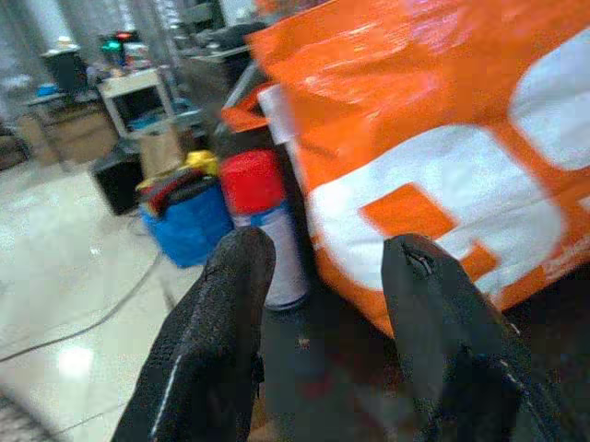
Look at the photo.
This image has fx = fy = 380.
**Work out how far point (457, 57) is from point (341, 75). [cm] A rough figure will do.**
8cm

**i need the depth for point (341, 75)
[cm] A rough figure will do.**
28cm

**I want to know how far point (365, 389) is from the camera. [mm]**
349mm

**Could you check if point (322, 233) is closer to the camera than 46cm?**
yes

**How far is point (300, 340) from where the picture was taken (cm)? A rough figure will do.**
41cm

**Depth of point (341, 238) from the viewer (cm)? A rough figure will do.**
34cm

